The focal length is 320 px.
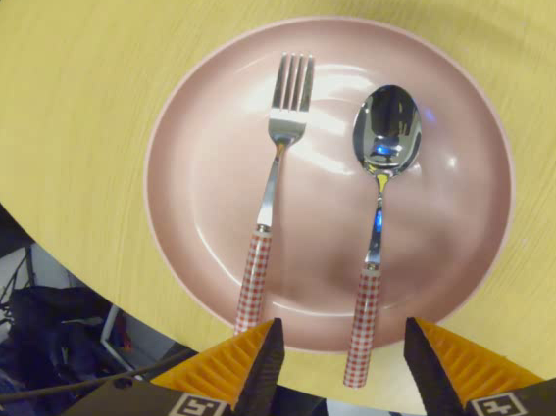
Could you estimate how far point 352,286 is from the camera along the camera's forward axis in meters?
0.176

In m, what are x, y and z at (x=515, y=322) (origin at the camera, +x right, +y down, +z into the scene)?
(0.152, 0.093, 0.159)

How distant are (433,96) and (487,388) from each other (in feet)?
0.496

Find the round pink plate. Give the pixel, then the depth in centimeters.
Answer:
(206, 164), 18.3 centimeters

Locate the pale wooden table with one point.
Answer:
(108, 8)

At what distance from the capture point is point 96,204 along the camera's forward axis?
0.726 ft

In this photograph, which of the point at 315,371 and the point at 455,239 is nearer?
the point at 455,239

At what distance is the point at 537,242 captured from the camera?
143mm

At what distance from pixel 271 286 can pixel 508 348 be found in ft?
0.577

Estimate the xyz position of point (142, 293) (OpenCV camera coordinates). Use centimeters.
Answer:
(-10.5, 7.3, 22.1)

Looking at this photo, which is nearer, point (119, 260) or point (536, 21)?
point (536, 21)

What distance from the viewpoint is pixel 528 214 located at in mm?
142

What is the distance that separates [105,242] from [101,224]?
1.5 cm

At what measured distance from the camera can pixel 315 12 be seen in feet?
0.509

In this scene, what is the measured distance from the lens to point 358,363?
0.525ft

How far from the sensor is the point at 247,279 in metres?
0.179

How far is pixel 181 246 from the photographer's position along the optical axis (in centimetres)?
19.0

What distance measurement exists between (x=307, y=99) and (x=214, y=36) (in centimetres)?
8.4

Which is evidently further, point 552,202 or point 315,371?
point 315,371

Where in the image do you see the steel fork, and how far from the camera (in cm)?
(290, 115), 16.6 cm
